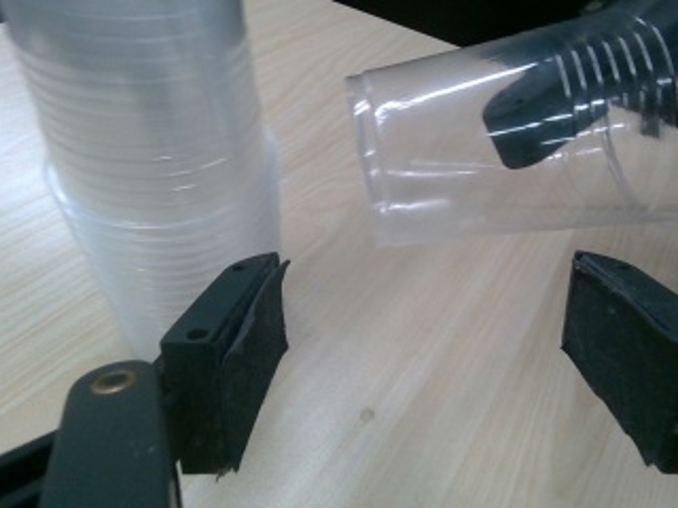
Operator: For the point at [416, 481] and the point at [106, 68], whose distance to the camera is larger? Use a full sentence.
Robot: Of the point at [416, 481] and the point at [106, 68], the one with the larger depth is the point at [416, 481].
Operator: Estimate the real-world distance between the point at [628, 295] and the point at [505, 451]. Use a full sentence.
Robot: The distance of the point at [628, 295] from the point at [505, 451] is about 13.2 cm.
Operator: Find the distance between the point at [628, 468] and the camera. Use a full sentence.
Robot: The point at [628, 468] lies at roughly 18.4 cm from the camera.
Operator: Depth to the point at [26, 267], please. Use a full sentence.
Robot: The image puts the point at [26, 267] at a depth of 23.7 cm.
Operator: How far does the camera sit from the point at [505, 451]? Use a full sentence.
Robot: In this image, the depth of the point at [505, 451] is roughly 18.6 cm.
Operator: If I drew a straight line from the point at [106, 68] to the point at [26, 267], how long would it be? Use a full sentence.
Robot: The actual distance between the point at [106, 68] and the point at [26, 267] is close to 16.6 cm.
